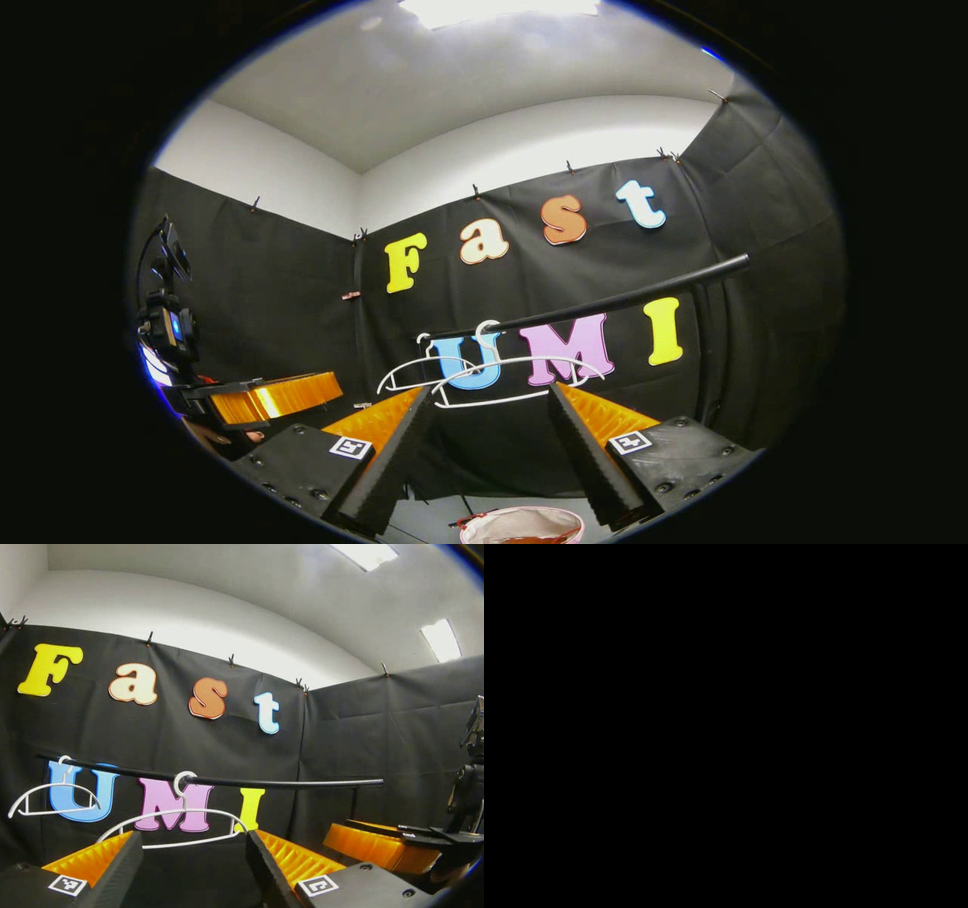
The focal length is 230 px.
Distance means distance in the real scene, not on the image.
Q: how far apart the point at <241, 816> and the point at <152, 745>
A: Roughly 63.6cm.
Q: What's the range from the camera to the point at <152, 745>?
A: 95.9cm, roughly.
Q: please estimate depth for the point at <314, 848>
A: Depth: 111.0cm.
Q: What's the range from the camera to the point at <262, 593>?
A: It's roughly 189.0cm from the lens.
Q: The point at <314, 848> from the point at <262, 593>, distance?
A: Somewhere around 247.3cm.
